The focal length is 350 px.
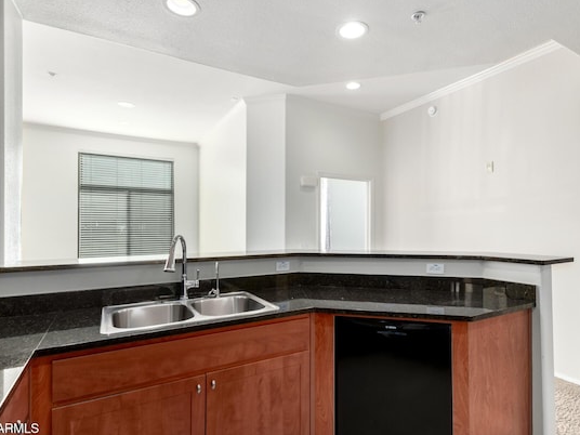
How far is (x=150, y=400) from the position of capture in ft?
4.68

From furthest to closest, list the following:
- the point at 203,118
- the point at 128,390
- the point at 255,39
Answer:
the point at 203,118, the point at 255,39, the point at 128,390

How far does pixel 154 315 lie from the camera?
75.5 inches

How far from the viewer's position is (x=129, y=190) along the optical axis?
6312 millimetres

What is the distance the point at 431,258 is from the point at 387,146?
3.15 m

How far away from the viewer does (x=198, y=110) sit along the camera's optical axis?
4910 millimetres

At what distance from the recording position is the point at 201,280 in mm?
2127

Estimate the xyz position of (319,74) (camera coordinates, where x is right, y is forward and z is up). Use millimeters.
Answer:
(226, 2591, 1067)

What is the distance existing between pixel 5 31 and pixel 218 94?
263 cm

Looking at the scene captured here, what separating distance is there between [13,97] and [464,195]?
388 centimetres

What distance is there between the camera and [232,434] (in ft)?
5.14

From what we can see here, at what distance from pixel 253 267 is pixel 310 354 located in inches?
28.8

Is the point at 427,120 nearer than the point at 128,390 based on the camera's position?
No

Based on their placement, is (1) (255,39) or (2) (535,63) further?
(2) (535,63)

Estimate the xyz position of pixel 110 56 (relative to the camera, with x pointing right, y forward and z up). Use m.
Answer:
(-1.66, 3.36, 1.50)

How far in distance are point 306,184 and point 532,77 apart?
2.55 m

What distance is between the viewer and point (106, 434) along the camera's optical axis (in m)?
1.36

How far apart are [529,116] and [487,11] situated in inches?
68.9

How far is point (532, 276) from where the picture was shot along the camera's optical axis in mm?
1809

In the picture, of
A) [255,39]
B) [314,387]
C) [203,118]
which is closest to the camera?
[314,387]

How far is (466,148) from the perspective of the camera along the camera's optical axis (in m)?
3.74

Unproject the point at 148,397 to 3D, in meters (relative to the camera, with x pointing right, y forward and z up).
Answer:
(-0.56, 1.42, -0.72)
